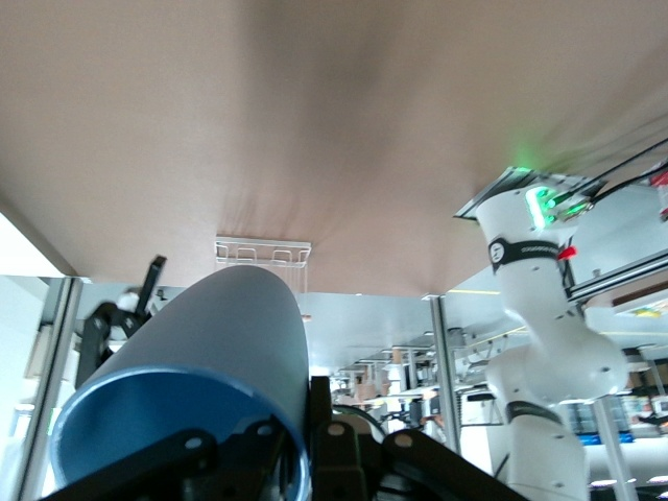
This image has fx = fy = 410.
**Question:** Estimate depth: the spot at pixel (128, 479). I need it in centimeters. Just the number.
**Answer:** 9.5

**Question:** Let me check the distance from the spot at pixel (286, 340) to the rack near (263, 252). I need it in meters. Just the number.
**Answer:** 0.888

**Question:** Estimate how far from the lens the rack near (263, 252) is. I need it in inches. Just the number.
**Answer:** 40.4

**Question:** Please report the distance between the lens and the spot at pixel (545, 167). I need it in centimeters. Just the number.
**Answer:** 73.7

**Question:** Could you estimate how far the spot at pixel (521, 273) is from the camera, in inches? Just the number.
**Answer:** 29.2

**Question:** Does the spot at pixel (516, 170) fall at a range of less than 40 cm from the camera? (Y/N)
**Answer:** N

